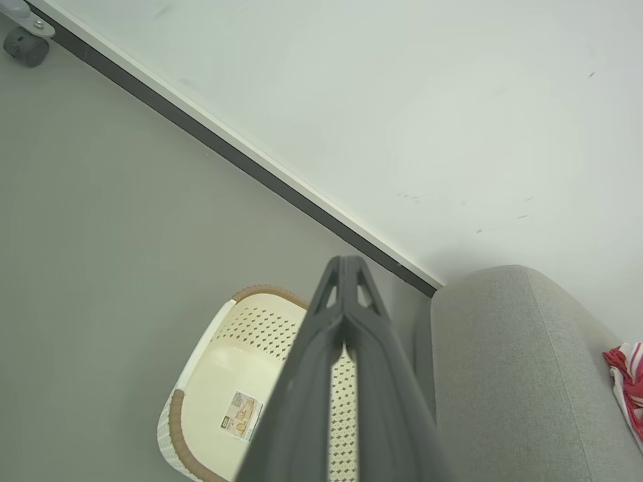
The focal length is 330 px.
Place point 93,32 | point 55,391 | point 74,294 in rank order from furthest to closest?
point 93,32, point 74,294, point 55,391

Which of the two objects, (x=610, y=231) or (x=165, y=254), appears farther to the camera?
(x=610, y=231)

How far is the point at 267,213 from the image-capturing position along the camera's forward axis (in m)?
0.746

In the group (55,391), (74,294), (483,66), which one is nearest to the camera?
(55,391)

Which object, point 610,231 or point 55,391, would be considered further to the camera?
point 610,231

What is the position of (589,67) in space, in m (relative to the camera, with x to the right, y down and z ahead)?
(0.439, -0.286, 0.495)

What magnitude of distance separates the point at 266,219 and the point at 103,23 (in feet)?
1.530

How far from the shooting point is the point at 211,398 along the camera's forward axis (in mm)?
472

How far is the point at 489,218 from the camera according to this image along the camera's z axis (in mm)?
721

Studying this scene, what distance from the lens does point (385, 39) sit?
0.538 metres

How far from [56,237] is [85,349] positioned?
171 millimetres

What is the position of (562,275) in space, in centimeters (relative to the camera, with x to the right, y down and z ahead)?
(62.7, 8.9, 78.5)

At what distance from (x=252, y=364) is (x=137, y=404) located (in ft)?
0.559

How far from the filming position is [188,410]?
1.443 feet

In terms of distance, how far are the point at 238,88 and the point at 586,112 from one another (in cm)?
63.9

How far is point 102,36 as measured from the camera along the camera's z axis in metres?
0.622

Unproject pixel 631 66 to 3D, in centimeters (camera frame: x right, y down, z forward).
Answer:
(50.2, -28.6, 47.9)

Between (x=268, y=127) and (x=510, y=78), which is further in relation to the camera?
(x=268, y=127)

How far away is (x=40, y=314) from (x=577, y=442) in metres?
0.727

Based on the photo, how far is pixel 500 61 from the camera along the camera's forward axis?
521 mm

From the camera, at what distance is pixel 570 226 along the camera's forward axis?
68.9cm

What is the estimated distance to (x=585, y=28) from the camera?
0.465 m

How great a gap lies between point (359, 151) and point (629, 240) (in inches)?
25.87
